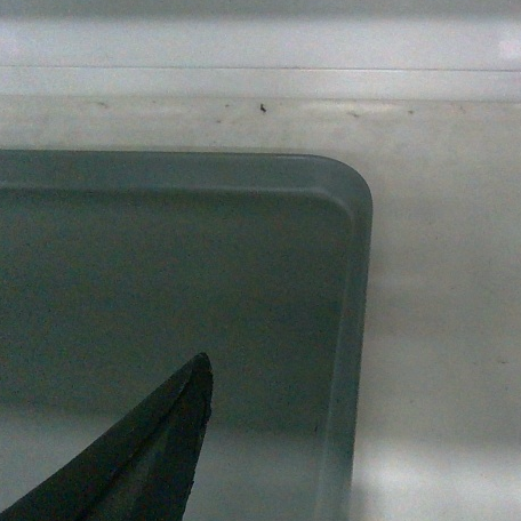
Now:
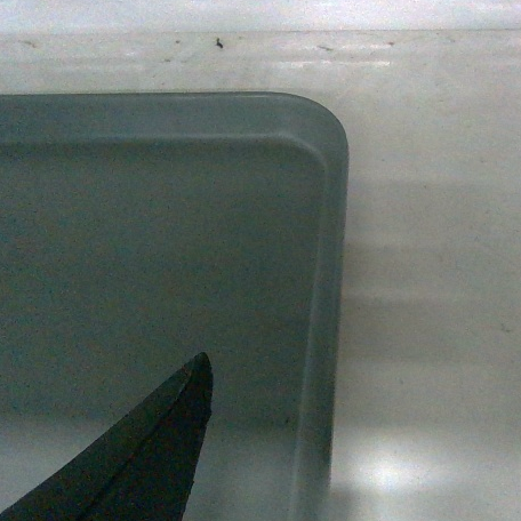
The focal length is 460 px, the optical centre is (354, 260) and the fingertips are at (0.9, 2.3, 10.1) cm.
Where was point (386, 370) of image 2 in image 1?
[398, 395]
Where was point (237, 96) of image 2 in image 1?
[278, 157]
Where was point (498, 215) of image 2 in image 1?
[498, 264]
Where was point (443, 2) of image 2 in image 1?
[456, 79]
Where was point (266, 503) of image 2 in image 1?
[294, 499]
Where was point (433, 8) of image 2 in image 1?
[447, 83]
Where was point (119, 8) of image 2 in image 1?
[180, 77]
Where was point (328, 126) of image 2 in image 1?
[355, 184]
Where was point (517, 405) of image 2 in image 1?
[509, 424]
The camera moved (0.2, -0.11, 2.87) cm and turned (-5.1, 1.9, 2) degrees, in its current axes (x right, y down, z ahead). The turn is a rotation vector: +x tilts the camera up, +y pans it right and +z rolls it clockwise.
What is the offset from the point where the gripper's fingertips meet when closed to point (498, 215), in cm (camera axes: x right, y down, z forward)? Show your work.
Match in image 1: (498, 264)
Lens distortion: small
Without the rotation = (498, 264) rotated by (5.1, -1.9, -2) degrees = (481, 218)
Shift in x = 481 − 498 = -17 px
Pixels from centre = 481 − 354 = 127 px
Depth = (focal length × move right − pixels from centre × move ahead) / shift = (460 × 0.2 − 127 × 2.87) / (-17) = (92 − 364.49) / (-17) = -272.49 / (-17) = 16.0 cm
Right of the camera = (x − centre x) × depth / focal length = (498 − 354) × 16.0 / 460 = 5.0 cm
Down from the camera = (y − centre y) × depth / focal length = (215 − 260) × 16.0 / 460 = -1.6 cm
From the fingertips = (right, down, depth) − fingertips = (5.0, -1.6, 16.0) − (0.9, 2.3, 10.1) = (4.1, -3.9, 5.9) cm
Between the fingers? no
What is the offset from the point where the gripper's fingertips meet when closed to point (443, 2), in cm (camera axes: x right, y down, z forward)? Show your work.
Match in image 1: (456, 79)
Lens distortion: small
Without the rotation = (456, 79) rotated by (5.1, -1.9, -2) degrees = (437, 28)
Shift in y = 28 − 2 = 26 px
Pixels from centre = 28 − 260 = -232 px
Depth = (focal length × move down − pixels from centre × move ahead) / shift = (460 × (-0.11) − (-232) × 2.87) / 26 = (-50.6 − (-665.84)) / 26 = 615.24 / 26 = 23.7 cm
Right of the camera = (x − centre x) × depth / focal length = (443 − 354) × 23.7 / 460 = 4.6 cm
Down from the camera = (y − centre y) × depth / focal length = (2 − 260) × 23.7 / 460 = -13.3 cm
From the fingertips = (right, down, depth) − fingertips = (4.6, -13.3, 23.7) − (0.9, 2.3, 10.1) = (3.7, -15.6, 13.6) cm
Between the fingers? no
